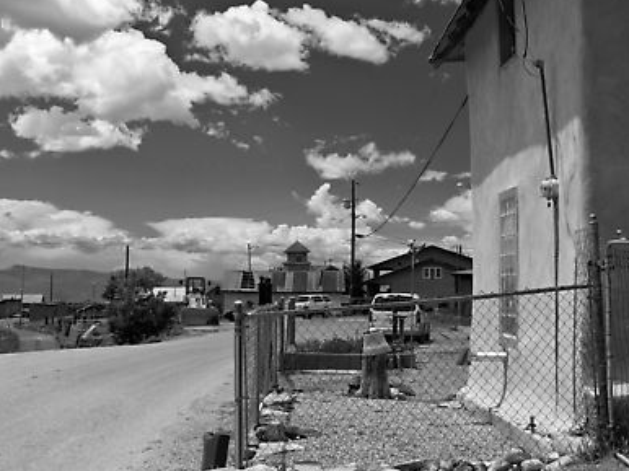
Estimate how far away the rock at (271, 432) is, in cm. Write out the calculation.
Endpoints: (255, 433), (286, 432)
Real size ≈ 32.9 cm
Size in pixels = √((286 − 255)² + (433 − 432)²) = 31 px
Focal length ≈ 860 px
Distance = focal length × real size / size in pixels = 860 × 32.9 / 31 = 912.7 cm
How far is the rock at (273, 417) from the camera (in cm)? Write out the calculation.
Endpoints: (260, 415), (290, 416)
Real size ≈ 36.0 cm
Size in pixels = √((290 − 260)² + (416 − 415)²) = 30 px
Distance = focal length × real size / size in pixels = 860 × 36.0 / 30 = 1032.0 cm
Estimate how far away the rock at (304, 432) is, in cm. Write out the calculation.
Endpoints: (283, 431), (321, 434)
Real size ≈ 41.1 cm
Size in pixels = √((321 − 283)² + (434 − 431)²) = 38 px
Distance = focal length × real size / size in pixels = 860 × 41.1 / 38 = 930.2 cm
